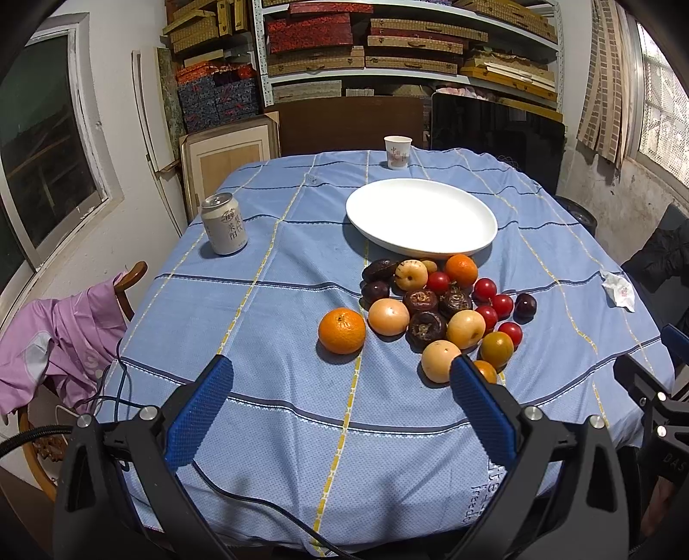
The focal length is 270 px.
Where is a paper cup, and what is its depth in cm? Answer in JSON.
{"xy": [398, 146], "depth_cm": 59.1}
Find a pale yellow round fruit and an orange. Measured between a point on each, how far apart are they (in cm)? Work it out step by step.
Pale yellow round fruit: pixel (467, 325), depth ≈ 24.0 cm
Orange: pixel (343, 327), depth ≈ 24.7 cm
Gap in the image plane ≈ 12.4 cm
Depth gap = 24.7 - 24.0 = 0.7 cm
Distance = sqrt(gap in the image plane^2 + depth gap^2) = sqrt(12.4^2 + 0.7^2) = 12.4 cm
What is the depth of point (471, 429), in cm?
18.8
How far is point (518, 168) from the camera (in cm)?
126.3
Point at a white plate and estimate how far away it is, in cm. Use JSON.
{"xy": [410, 216], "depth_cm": 44.5}
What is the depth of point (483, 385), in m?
0.080
